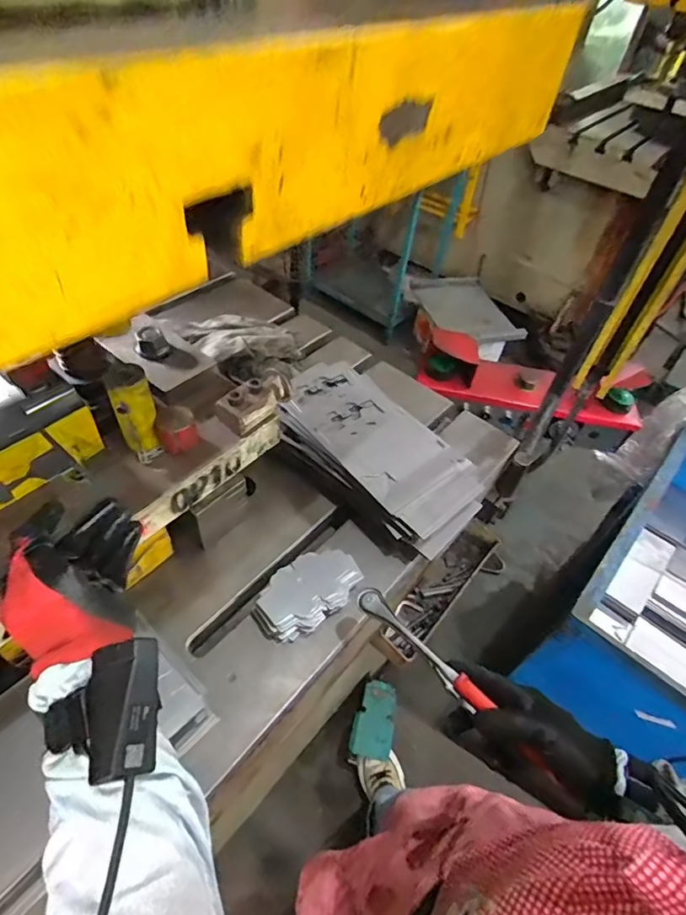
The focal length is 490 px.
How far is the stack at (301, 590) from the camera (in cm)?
57.0
